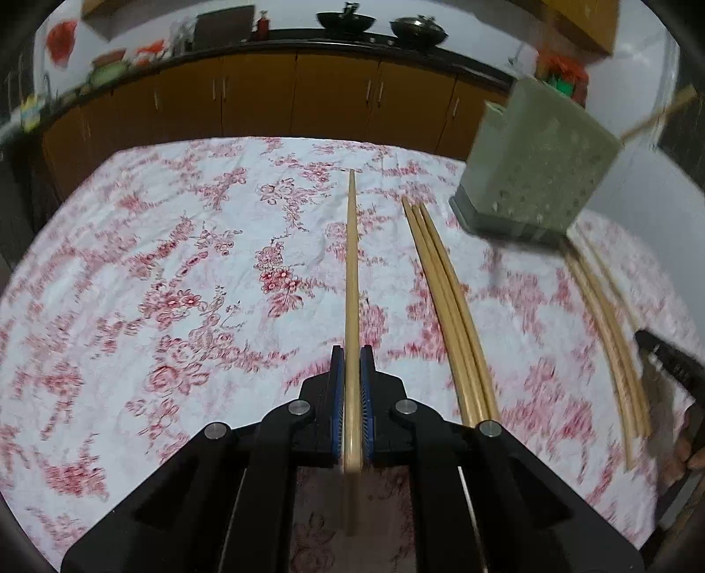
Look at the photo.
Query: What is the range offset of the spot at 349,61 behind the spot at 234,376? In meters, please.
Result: 0.798
